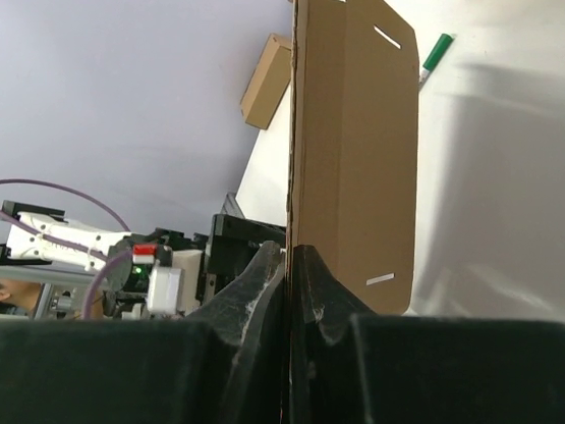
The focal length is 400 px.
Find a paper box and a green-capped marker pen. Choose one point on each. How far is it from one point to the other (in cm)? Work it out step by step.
Paper box: pixel (271, 77), depth ≈ 82.3 cm
Green-capped marker pen: pixel (445, 41), depth ≈ 43.6 cm
Difference across the image ≈ 22.8 cm
Depth difference = 82.3 - 43.6 = 38.7 cm
Distance = √(difference across the image² + depth difference²) = √(22.8² + 38.7²) = 44.9 cm
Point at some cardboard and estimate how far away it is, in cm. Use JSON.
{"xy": [352, 189], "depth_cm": 23.6}
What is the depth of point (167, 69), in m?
0.864
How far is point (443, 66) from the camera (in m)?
0.441
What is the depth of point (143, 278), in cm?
40.6
